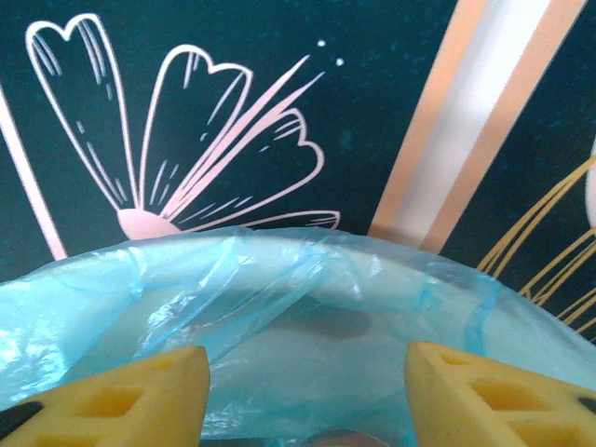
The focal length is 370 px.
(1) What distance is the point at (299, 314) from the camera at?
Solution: Roughly 0.157 m from the viewpoint.
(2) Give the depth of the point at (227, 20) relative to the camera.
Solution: 0.135 m or so.
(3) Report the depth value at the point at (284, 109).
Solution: 0.156 m, roughly.
